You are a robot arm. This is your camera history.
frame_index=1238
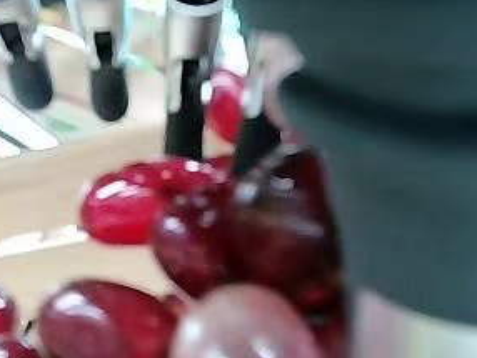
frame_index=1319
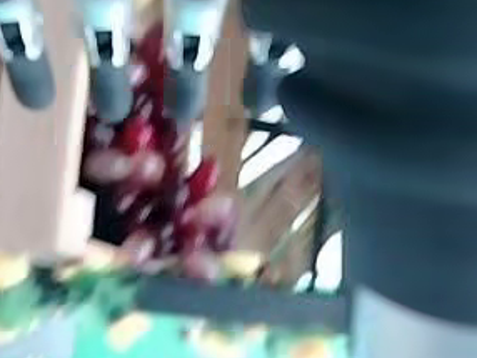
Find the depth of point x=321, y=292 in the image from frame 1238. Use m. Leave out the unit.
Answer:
0.115
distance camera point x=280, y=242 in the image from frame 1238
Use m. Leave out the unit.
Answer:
0.115
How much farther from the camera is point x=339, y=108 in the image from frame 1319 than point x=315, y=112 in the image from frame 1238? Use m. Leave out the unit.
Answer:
0.040
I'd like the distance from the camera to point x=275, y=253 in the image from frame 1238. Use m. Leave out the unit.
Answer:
0.116
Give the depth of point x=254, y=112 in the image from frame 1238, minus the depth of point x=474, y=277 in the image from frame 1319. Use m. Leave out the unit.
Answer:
0.047
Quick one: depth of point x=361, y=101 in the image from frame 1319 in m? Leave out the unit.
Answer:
0.103
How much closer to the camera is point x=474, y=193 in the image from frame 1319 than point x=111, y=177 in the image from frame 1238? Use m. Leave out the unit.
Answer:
0.063
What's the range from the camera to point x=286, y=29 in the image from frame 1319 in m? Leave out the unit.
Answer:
0.086
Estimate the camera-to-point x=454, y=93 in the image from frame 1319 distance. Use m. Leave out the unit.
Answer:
0.095
